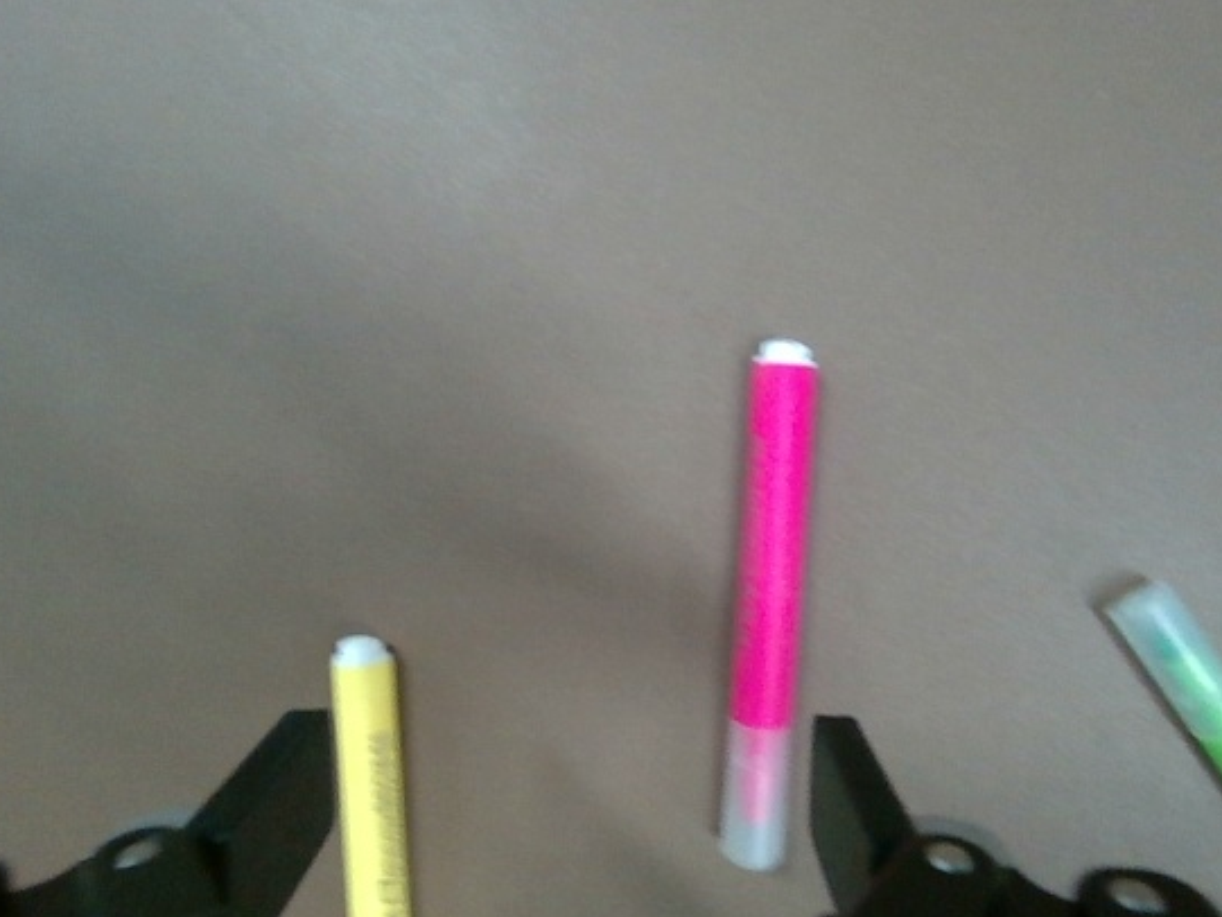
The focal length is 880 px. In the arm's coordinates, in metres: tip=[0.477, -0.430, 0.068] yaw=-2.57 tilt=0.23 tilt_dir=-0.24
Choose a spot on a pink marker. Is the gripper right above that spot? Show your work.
Pink marker: pixel (769, 592)
Where the gripper would land: (632, 693)
Gap right in the image ~ 0.037 m
Gap up in the image ~ 0.028 m
Image right, in the arm's axes = (cos(yaw), sin(yaw)) = (cos(-2.57), sin(-2.57)) = (-0.841, -0.541)
Image up, in the arm's axes = (-sin(yaw), cos(yaw)) = (0.541, -0.841)
Move = gap right * image right + gap up * image up = 0.037 * (-0.841, -0.541) + 0.028 * (0.541, -0.841) = (-0.016, -0.044) m
Goal = tip + move = (0.477, -0.430) + (-0.016, -0.044) = (0.461, -0.474) m
Distance to move = sqrt((-0.016)**2 + (-0.044)**2) = 0.047 m
Lined up (within 0.02 m)? 0.047 >= 0.02, so no
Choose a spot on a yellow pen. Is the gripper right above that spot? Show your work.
Yellow pen: pixel (369, 796)
Where the gripper would land: (632, 693)
Gap right in the image ~ -0.069 m
Gap up in the image ~ -0.027 m
Image right, in the arm's axes = (cos(yaw), sin(yaw)) = (cos(-2.57), sin(-2.57)) = (-0.841, -0.541)
Image up, in the arm's axes = (-sin(yaw), cos(yaw)) = (0.541, -0.841)
Move = gap right * image right + gap up * image up = -0.069 * (-0.841, -0.541) + (-0.027) * (0.541, -0.841) = (0.043, 0.060) m
Goal = tip + move = (0.477, -0.430) + (0.043, 0.060) = (0.520, -0.370) m
Distance to move = sqrt(0.043**2 + 0.060**2) = 0.074 m
Lined up (within 0.02 m)? 0.074 >= 0.02, so no
